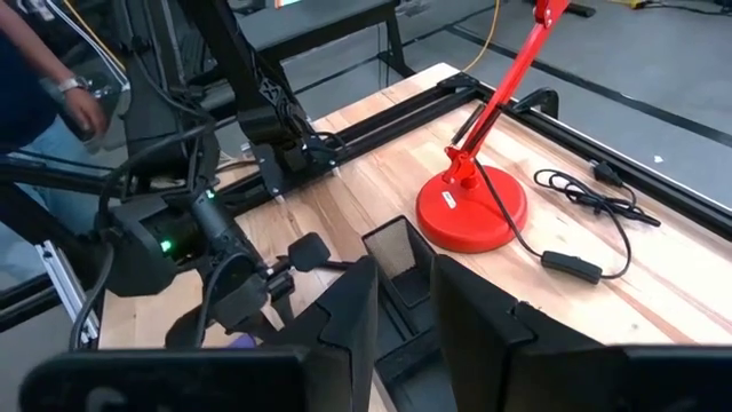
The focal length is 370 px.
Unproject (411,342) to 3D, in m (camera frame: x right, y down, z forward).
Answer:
(0.037, 0.133, 0.359)

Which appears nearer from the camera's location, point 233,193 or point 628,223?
point 628,223

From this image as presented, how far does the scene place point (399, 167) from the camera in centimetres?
62.9

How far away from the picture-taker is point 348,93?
2738 mm

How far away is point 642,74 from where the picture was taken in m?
2.144

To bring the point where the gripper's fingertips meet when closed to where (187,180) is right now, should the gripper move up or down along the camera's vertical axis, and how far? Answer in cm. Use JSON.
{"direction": "up", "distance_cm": 4.2}

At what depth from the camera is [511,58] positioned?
259.9cm

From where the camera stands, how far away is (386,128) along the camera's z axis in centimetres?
70.5

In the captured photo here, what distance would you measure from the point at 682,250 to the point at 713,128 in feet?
6.079

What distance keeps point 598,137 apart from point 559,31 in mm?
1347

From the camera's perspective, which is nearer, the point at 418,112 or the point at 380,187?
the point at 380,187

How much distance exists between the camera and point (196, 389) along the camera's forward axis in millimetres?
35

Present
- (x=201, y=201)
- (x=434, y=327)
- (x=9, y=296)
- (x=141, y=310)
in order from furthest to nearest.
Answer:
(x=9, y=296) → (x=141, y=310) → (x=434, y=327) → (x=201, y=201)

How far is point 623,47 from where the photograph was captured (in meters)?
2.397

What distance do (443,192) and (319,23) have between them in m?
0.555

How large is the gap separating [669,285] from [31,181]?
2.505 feet

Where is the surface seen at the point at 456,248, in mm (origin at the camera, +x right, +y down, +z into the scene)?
(107, 55, 476)

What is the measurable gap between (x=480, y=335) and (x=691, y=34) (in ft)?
10.519

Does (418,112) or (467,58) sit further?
(467,58)

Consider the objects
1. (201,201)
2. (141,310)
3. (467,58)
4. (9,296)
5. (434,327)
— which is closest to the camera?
(201,201)

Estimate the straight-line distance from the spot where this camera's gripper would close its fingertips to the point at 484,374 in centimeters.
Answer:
4.4

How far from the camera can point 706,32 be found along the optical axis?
231.0 centimetres

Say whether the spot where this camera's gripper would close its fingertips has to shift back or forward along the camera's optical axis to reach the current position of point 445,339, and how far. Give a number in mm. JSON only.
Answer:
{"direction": "back", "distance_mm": 19}

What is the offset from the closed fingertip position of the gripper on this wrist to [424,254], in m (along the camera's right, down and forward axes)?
(0.047, 0.035, 0.301)

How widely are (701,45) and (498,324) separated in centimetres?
307.8

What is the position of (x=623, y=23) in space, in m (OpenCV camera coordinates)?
(1.786, -1.298, 2.614)

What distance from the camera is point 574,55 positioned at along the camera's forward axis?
2450 mm
